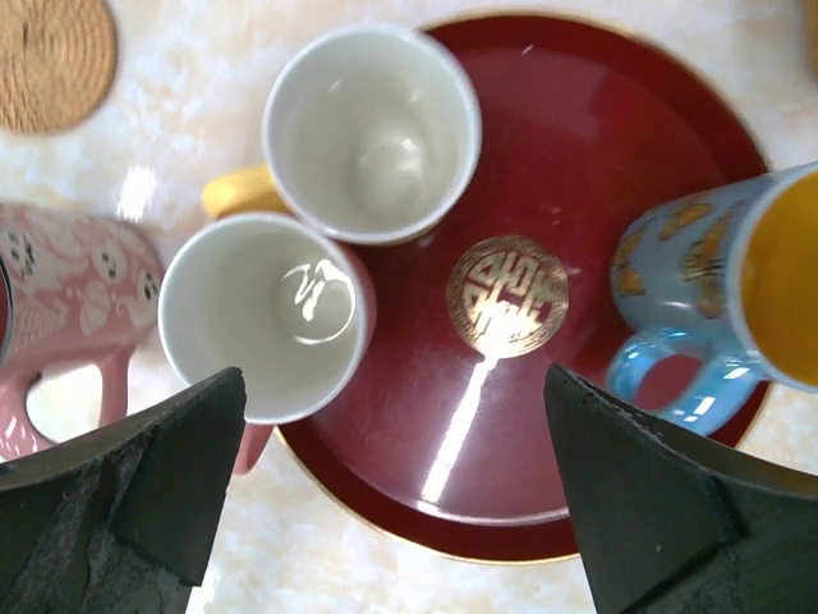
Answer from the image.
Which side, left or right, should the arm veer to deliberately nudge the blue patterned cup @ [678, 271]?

Right

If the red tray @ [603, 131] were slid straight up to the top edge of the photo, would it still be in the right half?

Yes

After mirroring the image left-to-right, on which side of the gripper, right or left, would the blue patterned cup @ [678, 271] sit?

Left

